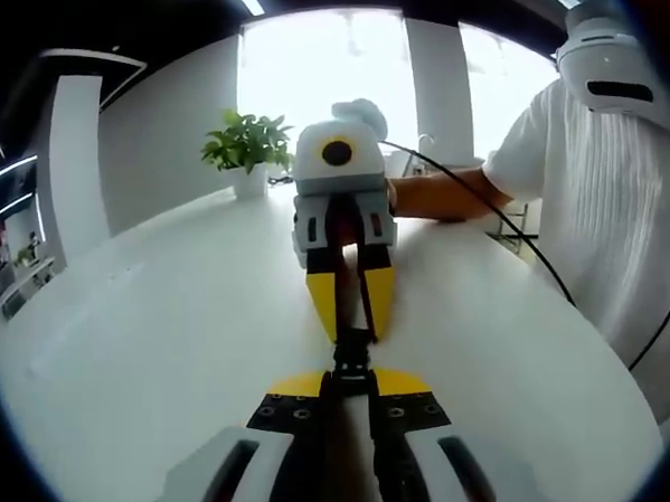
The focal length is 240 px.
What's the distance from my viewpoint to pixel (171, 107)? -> Approx. 1.688 meters
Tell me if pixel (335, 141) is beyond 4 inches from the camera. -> Yes
